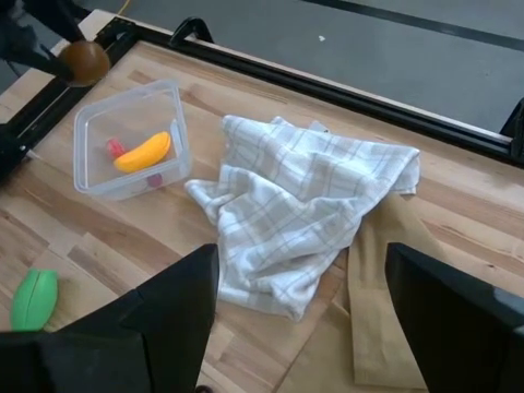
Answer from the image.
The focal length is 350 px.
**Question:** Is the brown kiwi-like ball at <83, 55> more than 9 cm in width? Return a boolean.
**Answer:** false

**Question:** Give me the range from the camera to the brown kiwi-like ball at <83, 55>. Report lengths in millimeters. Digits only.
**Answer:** 425

